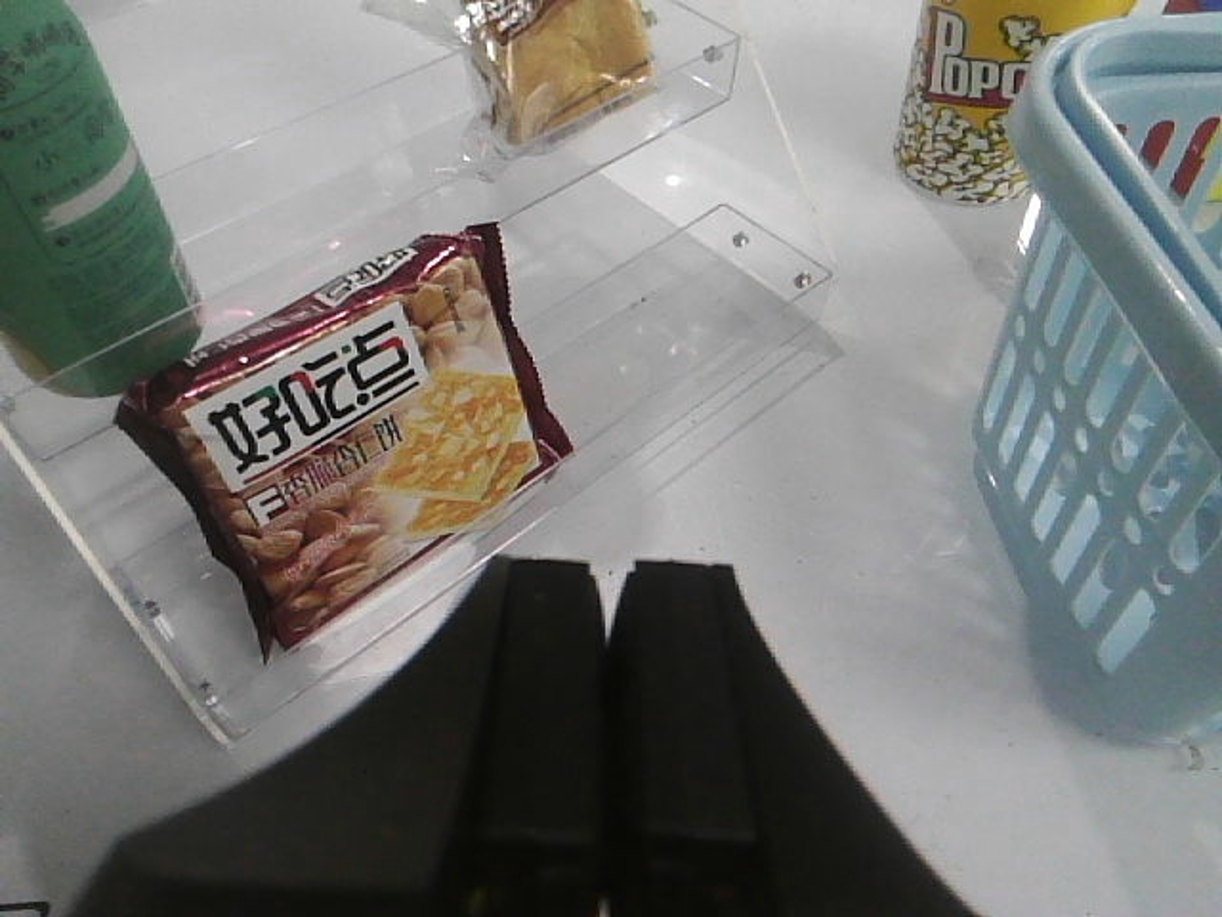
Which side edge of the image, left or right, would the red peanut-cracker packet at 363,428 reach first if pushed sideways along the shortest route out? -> Left
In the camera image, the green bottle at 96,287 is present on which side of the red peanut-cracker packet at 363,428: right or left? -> Left
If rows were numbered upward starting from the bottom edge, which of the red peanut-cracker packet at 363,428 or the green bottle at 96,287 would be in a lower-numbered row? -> The red peanut-cracker packet
